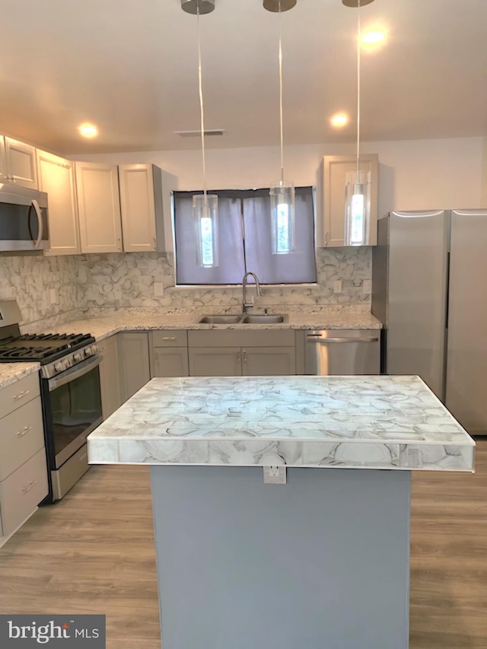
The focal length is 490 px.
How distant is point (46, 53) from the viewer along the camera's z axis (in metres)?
2.22

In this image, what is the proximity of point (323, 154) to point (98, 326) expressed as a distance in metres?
2.45

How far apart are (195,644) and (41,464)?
1592 mm

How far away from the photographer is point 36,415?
2.84 m

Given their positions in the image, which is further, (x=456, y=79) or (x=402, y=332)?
(x=402, y=332)

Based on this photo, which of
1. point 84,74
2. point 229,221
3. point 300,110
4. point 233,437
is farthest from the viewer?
point 229,221

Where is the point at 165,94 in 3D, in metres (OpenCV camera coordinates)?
(-0.45, -1.32, 2.83)

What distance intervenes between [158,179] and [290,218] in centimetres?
303

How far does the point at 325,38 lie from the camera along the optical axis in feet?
7.00

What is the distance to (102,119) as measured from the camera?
3311mm

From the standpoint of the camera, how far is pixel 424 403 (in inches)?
70.6

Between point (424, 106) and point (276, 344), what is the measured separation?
1979mm

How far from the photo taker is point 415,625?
6.51 ft

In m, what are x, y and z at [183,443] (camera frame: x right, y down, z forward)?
(-0.18, 0.36, 1.51)

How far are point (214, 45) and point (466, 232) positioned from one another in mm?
2367

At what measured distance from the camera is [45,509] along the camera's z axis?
2980 millimetres

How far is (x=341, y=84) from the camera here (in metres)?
2.73

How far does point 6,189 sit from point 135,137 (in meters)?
1.34

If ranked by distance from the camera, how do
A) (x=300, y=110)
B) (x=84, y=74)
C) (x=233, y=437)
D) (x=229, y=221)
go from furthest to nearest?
(x=229, y=221)
(x=300, y=110)
(x=84, y=74)
(x=233, y=437)

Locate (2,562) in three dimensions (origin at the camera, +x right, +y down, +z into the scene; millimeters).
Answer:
(-1215, 1202, 2477)

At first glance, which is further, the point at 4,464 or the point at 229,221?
the point at 229,221

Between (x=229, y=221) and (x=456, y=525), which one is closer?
(x=456, y=525)

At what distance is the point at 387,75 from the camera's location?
2.59 m
